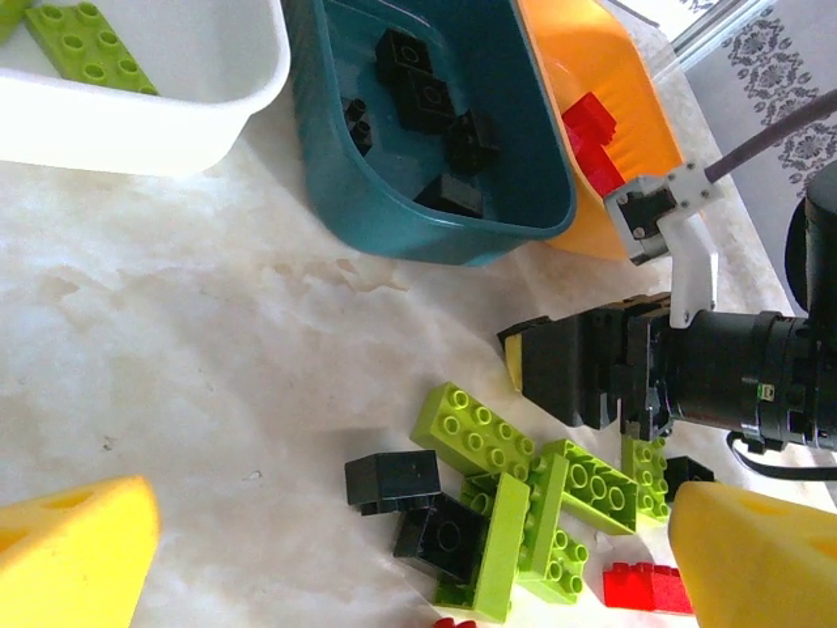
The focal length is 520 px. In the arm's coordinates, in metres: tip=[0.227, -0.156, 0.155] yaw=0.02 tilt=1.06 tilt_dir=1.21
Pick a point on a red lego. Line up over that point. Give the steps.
Red lego: at (644, 585)
Going straight down, the gripper lands at: (210, 547)
Offset right in the image ≈ 0.228 m
Offset up in the image ≈ -0.013 m
Image right, in the arm's axes = (cos(yaw), sin(yaw)) = (cos(0.02), sin(0.02)) = (1.000, 0.020)
Image up, in the arm's axes = (-sin(yaw), cos(yaw)) = (-0.020, 1.000)
Move = offset right × image right + offset up × image up = 0.228 × (1.000, 0.020) + (-0.013) × (-0.020, 1.000) = (0.228, -0.008) m
New position = tip + move = (0.227, -0.156) + (0.228, -0.008) = (0.455, -0.164) m
Distance to move = √(0.228² + (-0.008)²) = 0.228 m
Lined up to begin with (within 0.02 m)? 0.228 ≥ 0.02, so no
